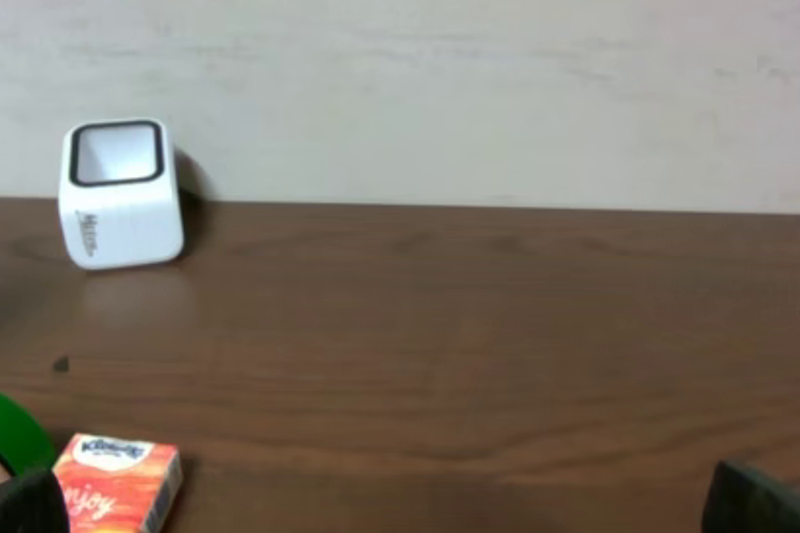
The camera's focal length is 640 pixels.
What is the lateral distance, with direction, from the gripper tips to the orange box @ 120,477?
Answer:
I need to move sideways to line up with the orange box @ 120,477, and the move is 11.5 cm left.
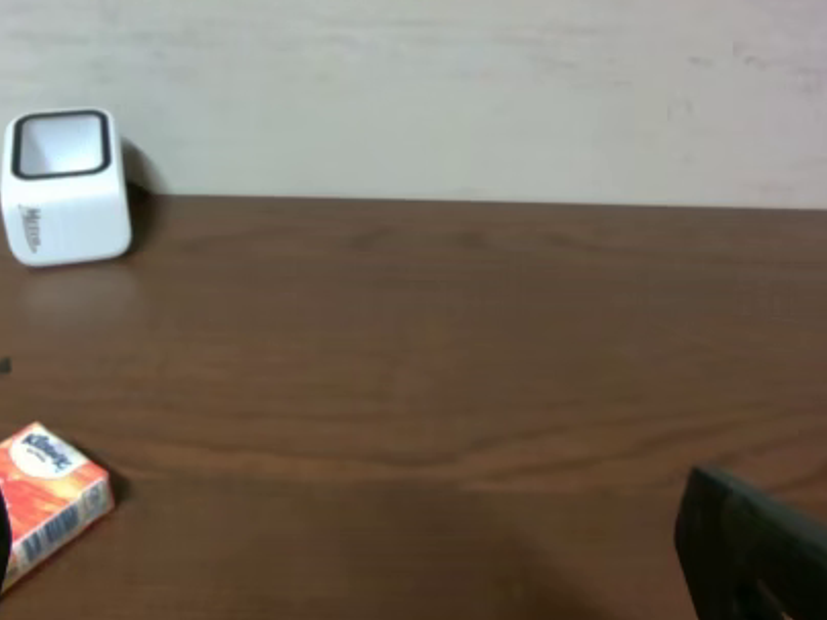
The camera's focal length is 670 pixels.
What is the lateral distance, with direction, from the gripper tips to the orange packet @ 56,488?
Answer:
I need to move sideways to line up with the orange packet @ 56,488, and the move is 11.7 cm left.
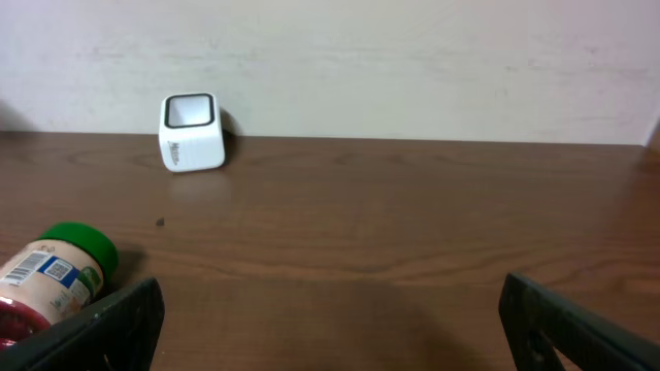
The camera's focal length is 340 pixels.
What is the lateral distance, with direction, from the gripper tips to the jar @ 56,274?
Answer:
I need to move sideways to line up with the jar @ 56,274, and the move is 19.9 cm left.
